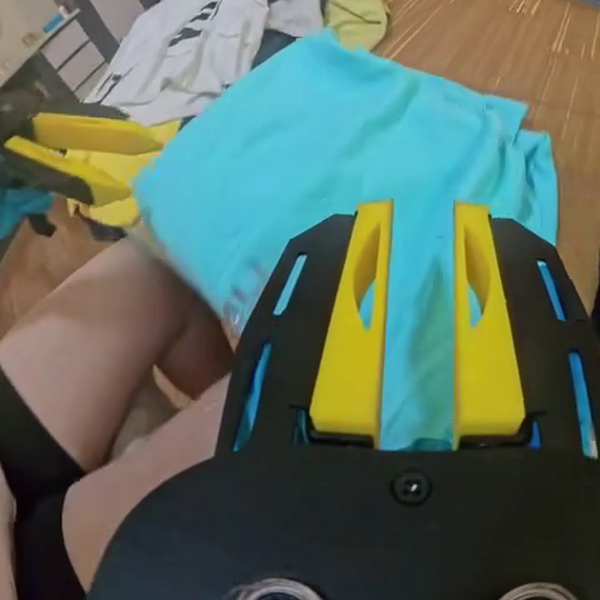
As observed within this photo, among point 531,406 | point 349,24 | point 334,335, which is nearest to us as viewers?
point 531,406

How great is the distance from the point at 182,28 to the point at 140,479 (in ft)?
2.237

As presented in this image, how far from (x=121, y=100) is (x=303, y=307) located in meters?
0.611

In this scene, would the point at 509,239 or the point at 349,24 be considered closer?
the point at 509,239

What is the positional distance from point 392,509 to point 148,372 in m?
0.465

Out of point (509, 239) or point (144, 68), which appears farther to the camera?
point (144, 68)

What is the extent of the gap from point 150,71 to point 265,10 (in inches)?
8.68

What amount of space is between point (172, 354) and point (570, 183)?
0.516 m

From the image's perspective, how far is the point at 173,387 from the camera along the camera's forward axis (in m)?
0.579

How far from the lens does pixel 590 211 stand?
194 mm

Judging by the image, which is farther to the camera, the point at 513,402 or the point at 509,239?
the point at 509,239

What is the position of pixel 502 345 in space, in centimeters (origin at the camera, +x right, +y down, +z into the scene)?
(4.1, 1.1, 6.7)

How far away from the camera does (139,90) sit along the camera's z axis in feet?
1.633

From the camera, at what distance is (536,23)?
0.931ft

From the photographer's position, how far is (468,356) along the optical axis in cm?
6.8

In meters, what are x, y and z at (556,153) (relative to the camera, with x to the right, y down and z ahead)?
(0.210, -0.115, 0.221)

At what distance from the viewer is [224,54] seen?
436mm

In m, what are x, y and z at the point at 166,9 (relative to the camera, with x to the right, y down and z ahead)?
(-0.378, -0.645, 0.653)

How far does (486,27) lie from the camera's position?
316 mm

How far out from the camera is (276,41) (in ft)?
1.472

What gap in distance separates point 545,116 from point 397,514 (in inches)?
13.43

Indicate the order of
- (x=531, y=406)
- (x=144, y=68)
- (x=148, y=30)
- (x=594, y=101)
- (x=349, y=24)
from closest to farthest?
(x=531, y=406)
(x=594, y=101)
(x=349, y=24)
(x=144, y=68)
(x=148, y=30)

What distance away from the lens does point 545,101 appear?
0.793ft
